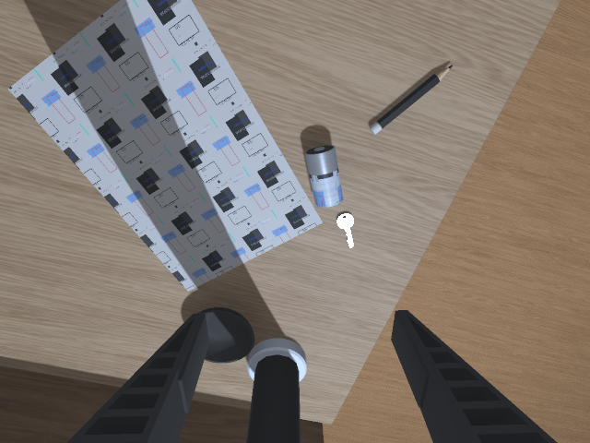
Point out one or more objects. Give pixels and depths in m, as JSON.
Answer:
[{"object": "key", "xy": [346, 225], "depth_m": 0.391}, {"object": "battery", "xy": [324, 175], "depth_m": 0.333}, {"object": "bowl", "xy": [228, 335], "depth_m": 0.465}, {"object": "pencil", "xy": [408, 101], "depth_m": 0.324}]

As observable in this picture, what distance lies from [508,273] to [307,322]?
141.7 centimetres

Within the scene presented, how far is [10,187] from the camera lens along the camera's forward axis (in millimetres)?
369

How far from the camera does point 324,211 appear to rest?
38.7cm

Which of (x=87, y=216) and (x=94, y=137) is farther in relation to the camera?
(x=87, y=216)

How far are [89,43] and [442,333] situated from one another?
1806 millimetres

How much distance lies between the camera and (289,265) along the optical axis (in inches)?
16.50

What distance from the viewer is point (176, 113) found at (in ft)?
1.102

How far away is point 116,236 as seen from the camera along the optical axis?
39.8cm

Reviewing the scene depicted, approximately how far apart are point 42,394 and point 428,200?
69.3 cm

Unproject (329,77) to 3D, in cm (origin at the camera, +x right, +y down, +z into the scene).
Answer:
(3.5, -14.8, 32.3)

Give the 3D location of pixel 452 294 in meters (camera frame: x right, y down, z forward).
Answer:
(0.761, 0.355, 1.528)

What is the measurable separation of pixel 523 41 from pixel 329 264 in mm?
314

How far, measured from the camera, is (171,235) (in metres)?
0.398

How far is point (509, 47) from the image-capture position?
1.027 ft

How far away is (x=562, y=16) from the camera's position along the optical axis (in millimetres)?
1042

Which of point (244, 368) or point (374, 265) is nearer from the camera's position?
point (374, 265)

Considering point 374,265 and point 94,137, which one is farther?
point 374,265
